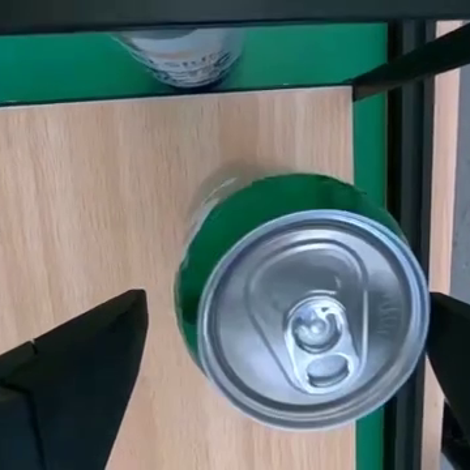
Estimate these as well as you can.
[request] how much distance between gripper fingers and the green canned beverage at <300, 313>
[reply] 2 cm
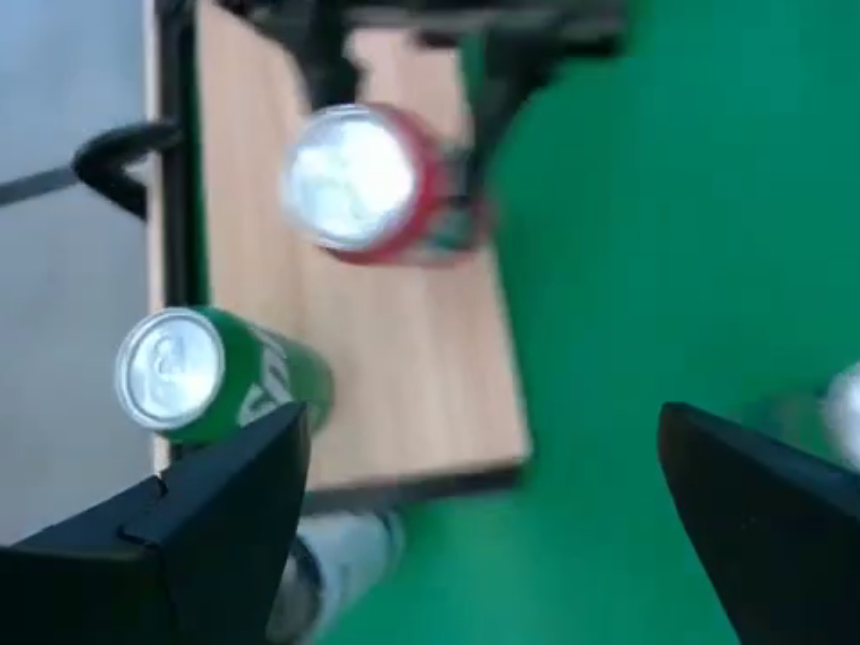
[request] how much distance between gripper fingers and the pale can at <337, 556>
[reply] 18 cm
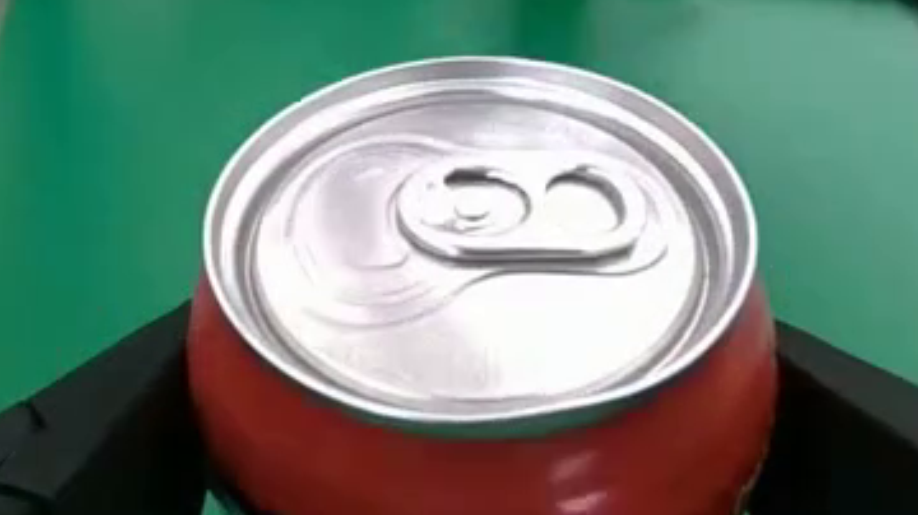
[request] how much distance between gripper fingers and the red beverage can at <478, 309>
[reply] 3 cm
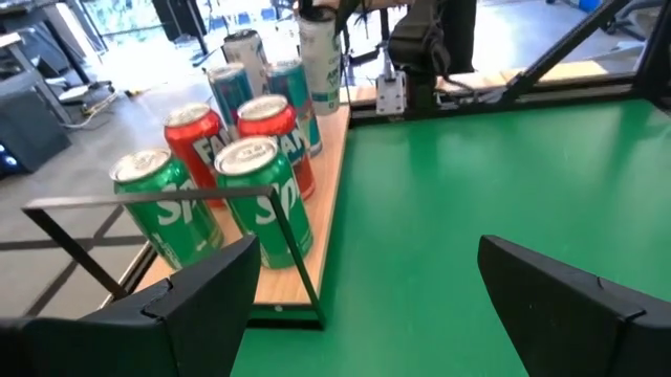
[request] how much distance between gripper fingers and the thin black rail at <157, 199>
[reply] 18 cm
